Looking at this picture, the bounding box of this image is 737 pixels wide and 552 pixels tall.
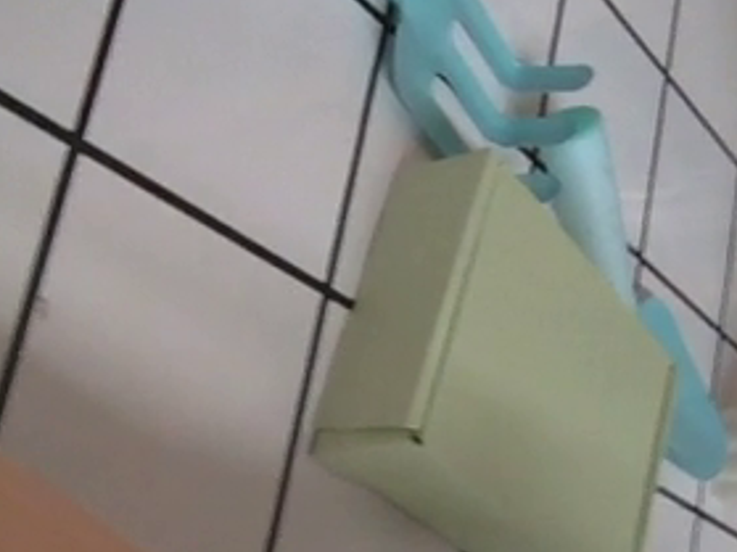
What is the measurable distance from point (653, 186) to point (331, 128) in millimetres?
235

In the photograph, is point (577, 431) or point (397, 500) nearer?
point (397, 500)

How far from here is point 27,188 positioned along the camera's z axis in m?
0.258

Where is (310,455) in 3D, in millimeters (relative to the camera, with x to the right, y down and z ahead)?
(-18, 57, 325)

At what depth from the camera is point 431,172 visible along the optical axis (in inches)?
13.98

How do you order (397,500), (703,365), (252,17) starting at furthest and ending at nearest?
1. (703,365)
2. (397,500)
3. (252,17)

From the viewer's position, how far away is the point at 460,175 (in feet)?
1.130

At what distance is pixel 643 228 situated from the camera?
0.513 metres

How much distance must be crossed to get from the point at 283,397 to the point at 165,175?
0.077 m

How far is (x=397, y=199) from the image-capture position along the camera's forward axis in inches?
14.19

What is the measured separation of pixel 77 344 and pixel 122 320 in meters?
0.015

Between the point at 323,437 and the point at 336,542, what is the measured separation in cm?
3.7

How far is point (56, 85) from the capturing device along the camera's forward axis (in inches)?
10.53

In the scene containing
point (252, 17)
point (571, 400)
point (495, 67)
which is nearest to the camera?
point (252, 17)

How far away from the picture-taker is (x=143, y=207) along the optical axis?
28.5 centimetres

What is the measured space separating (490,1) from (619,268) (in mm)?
121

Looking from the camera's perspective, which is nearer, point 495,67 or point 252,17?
point 252,17

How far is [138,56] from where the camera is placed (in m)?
0.288

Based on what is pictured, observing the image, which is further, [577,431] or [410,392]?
[577,431]

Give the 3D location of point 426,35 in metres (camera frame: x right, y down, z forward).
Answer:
(0.020, -0.083, 0.376)

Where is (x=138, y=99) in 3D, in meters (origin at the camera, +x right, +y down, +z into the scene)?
(-0.062, -0.047, 0.287)

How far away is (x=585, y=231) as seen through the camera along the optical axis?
1.422 ft

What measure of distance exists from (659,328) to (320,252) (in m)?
0.221
